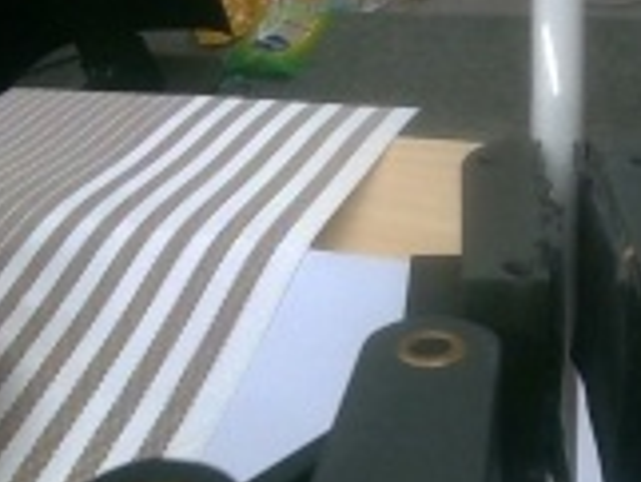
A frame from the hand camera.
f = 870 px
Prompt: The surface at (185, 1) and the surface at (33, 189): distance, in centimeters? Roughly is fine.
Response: 115

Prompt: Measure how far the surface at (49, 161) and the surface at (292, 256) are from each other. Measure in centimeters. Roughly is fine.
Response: 21

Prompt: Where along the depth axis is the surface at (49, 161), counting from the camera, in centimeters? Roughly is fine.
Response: 53

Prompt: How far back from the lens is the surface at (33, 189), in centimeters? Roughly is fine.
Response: 50

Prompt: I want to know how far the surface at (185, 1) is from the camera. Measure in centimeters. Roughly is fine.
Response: 158

